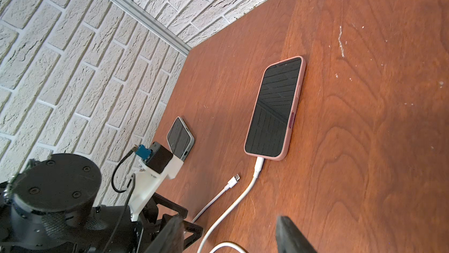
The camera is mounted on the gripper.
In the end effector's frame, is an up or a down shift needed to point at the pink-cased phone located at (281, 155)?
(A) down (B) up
(A)
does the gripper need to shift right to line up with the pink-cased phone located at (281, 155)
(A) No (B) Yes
(B)
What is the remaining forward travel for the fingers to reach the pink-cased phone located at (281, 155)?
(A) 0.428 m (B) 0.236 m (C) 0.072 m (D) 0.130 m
(D)
